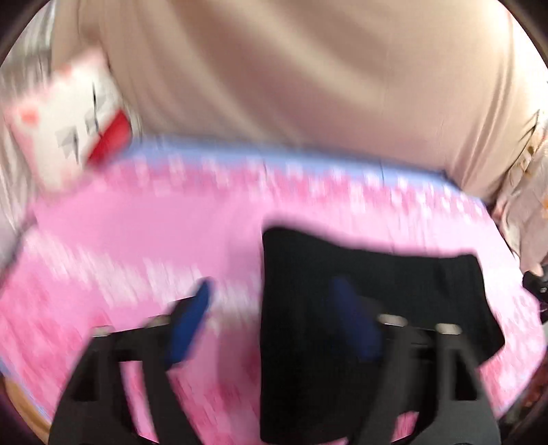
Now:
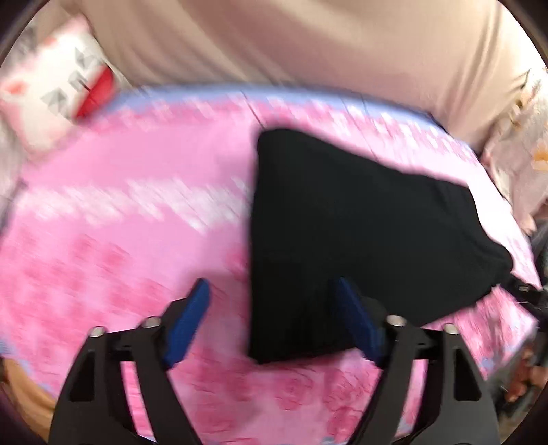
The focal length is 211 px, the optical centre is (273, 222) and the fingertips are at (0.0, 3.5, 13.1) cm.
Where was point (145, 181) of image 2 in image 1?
[161, 264]
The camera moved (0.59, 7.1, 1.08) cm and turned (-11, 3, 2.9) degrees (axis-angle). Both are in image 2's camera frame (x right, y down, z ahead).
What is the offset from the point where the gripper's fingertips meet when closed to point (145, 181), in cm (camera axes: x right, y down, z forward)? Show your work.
In image 1: (161, 264)
Lens distortion: too large to triangulate
Estimated depth ≈ 24.0 cm
Right of the camera ≈ -17.0 cm
Down from the camera ≈ -5.5 cm
From the fingertips = (right, down, depth) − fingertips = (-17.0, -5.5, 24.0) − (0.0, 3.5, 13.1) = (-17.0, -9.0, 10.9) cm
Is that point where the fingertips would close? no
